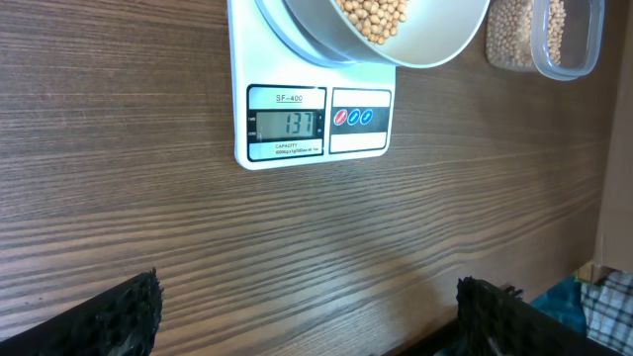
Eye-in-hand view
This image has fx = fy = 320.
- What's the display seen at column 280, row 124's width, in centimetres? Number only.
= 1.9
